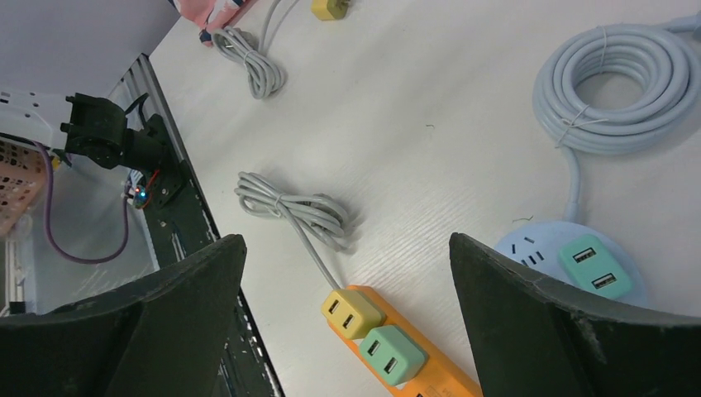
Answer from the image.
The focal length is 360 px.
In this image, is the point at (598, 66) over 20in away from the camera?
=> no
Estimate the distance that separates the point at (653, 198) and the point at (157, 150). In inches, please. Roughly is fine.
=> 25in
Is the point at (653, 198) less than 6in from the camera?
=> no
